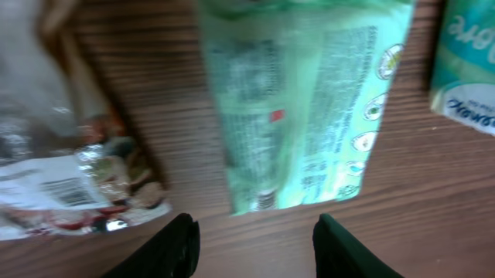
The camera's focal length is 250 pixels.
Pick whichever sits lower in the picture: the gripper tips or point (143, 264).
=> In the picture, point (143, 264) appears lower than the gripper tips.
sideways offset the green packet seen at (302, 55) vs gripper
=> Lining my fingers up with the green packet takes a sideways move of 2.0 centimetres to the right.
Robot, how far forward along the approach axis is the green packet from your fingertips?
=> Along the gripper's pointing direction, the green packet lies ahead of the fingertips by 2.2 centimetres.
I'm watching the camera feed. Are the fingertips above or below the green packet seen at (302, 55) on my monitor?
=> In the picture, the fingertips are below the green packet seen at (302, 55).
